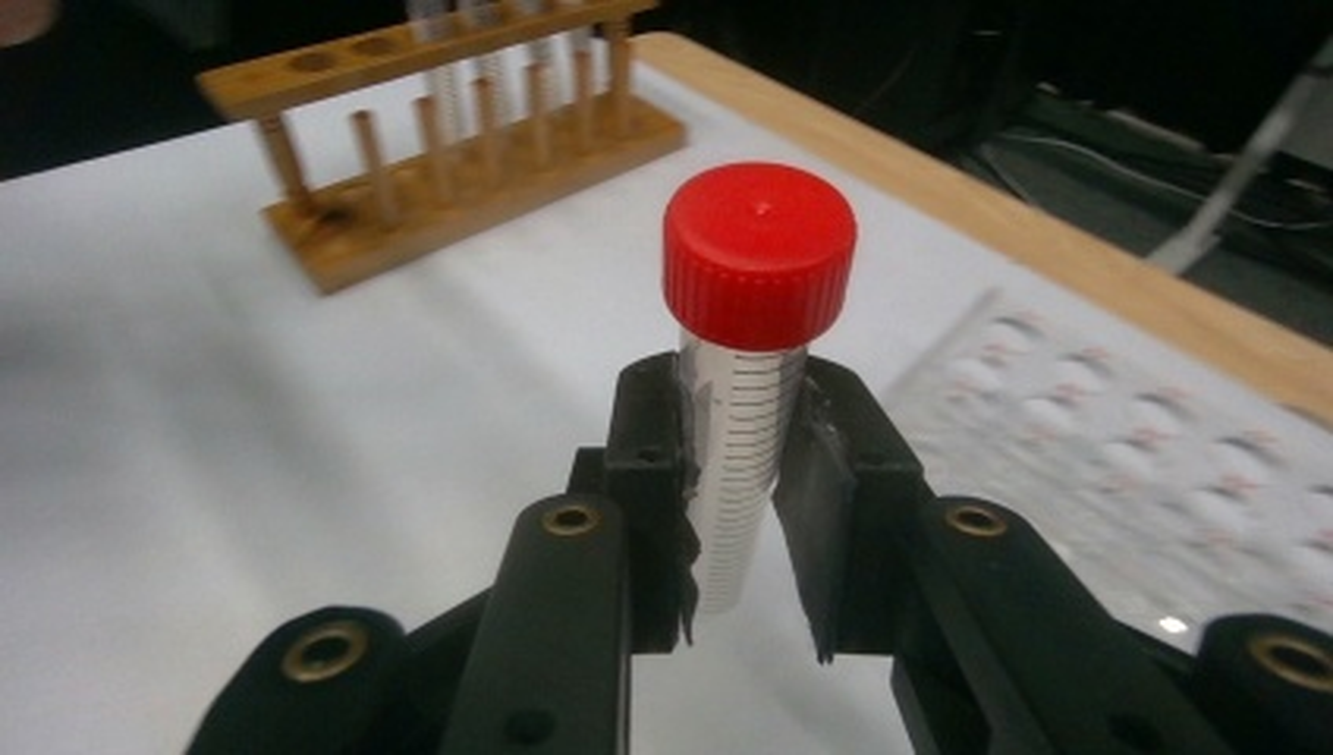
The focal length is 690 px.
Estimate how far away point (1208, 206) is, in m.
1.362
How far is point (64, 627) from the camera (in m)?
0.216
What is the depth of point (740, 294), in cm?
5.6
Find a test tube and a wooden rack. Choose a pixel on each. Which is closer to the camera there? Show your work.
Test tube: pixel (762, 224), depth: about 5.8 cm
Wooden rack: pixel (359, 228), depth: about 34.2 cm
Depths: 5.8 < 34.2
Closer: test tube
